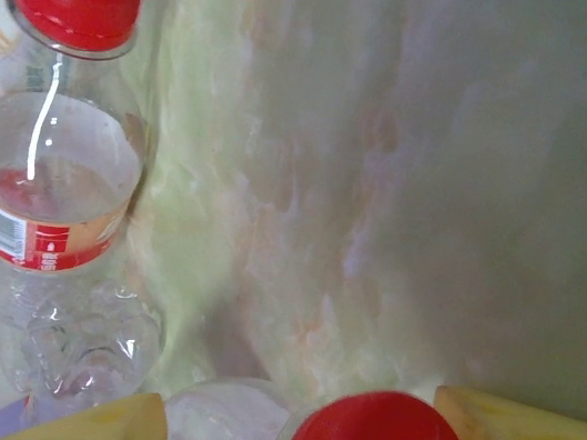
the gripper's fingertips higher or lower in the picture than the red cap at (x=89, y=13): Lower
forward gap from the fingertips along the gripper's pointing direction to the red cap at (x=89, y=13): 4.9 centimetres
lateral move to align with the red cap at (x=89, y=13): Left 5.1 centimetres
